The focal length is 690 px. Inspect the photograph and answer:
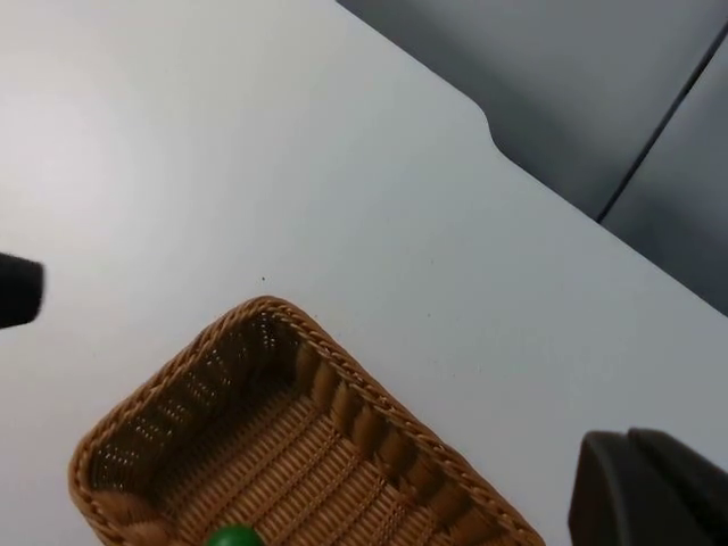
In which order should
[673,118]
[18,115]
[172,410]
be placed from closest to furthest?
1. [172,410]
2. [673,118]
3. [18,115]

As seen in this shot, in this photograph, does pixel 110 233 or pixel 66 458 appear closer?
pixel 66 458

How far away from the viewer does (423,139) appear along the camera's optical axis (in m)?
0.661

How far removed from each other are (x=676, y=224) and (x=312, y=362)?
1.233ft

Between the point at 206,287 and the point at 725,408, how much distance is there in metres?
0.438

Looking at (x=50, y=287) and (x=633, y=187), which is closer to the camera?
(x=50, y=287)

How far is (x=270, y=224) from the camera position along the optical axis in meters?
0.616

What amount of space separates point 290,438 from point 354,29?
423mm

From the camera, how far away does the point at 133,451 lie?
49.3 centimetres

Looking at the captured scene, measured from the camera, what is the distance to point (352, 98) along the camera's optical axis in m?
0.676

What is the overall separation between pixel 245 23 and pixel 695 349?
52.5 centimetres

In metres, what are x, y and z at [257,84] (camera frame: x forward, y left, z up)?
(0.677, 0.102, 0.202)

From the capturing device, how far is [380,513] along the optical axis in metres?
0.513

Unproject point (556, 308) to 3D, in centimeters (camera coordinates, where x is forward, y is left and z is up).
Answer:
(59.6, -16.6, -1.4)

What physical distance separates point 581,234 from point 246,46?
0.375 metres

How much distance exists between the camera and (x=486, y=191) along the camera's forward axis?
0.641 metres

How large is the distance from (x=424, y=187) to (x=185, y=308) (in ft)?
0.790

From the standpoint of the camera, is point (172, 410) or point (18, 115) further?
point (18, 115)

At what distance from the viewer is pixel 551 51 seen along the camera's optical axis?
0.621 m

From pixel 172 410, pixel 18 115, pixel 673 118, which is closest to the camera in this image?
pixel 172 410

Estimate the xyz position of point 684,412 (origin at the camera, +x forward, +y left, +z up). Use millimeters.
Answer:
(565, -259, -97)

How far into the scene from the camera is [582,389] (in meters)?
0.569

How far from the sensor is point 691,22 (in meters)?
0.500
